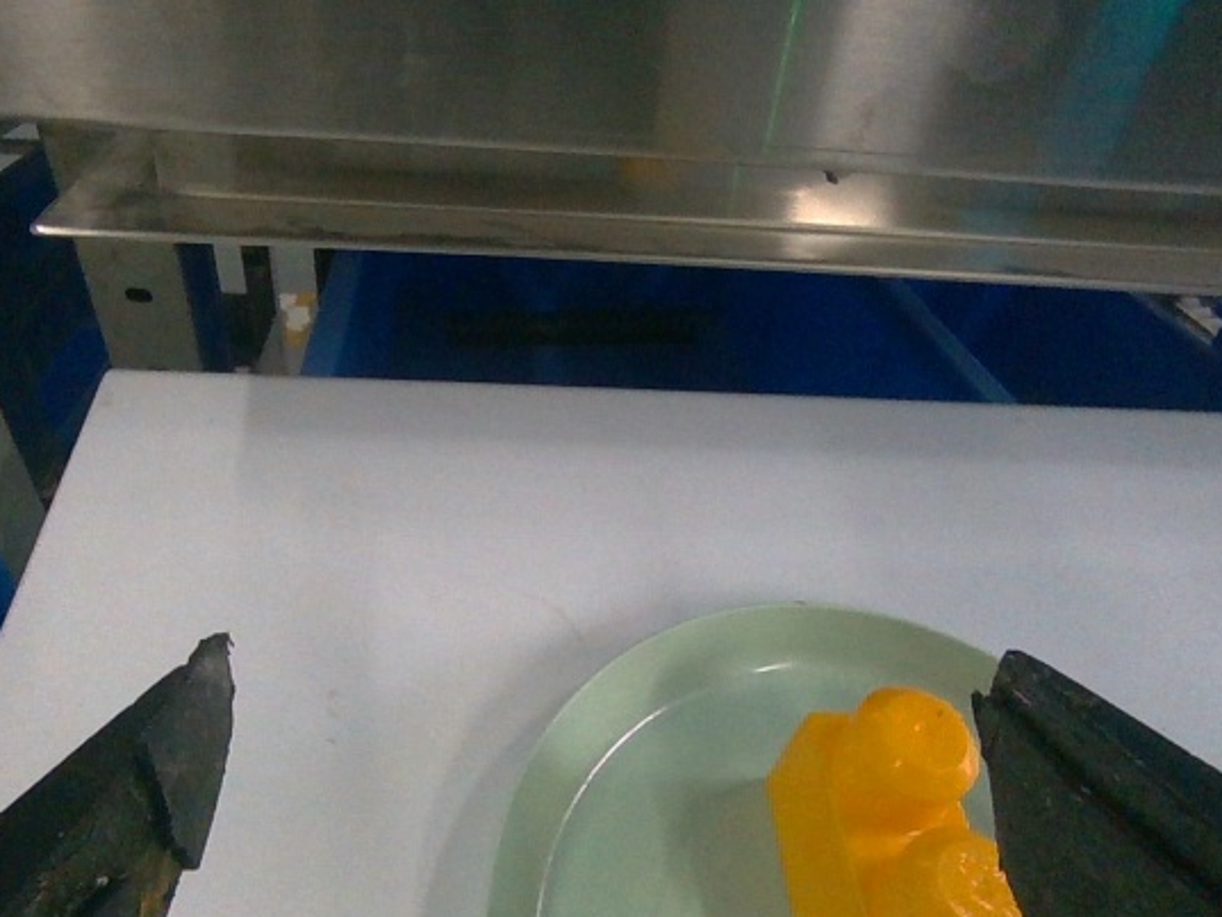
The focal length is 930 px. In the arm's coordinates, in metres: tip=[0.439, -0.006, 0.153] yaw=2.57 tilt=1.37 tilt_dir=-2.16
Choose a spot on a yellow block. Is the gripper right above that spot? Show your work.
Yellow block: at (897, 861)
Spot straight below the gripper: below the picture
Gap right in the picture ≈ 0.070 m
Gap up in the picture ≈ 0.024 m
Picture right, in the arm's axes = (cos(yaw), sin(yaw)) = (cos(2.57), sin(2.57)) = (-0.841, 0.541)
Picture up, in the arm's axes = (-sin(yaw), cos(yaw)) = (-0.541, -0.841)
Move = gap right * picture right + gap up * picture up = 0.070 * (-0.841, 0.541) + 0.024 * (-0.541, -0.841) = (-0.072, 0.018) m
Goal = tip + move = (0.439, -0.006) + (-0.072, 0.018) = (0.367, 0.012) m
Distance to move = sqrt((-0.072)^2 + 0.018^2) = 0.074 m
Lined up (within 0.02 m)? 0.074 >= 0.02, so no
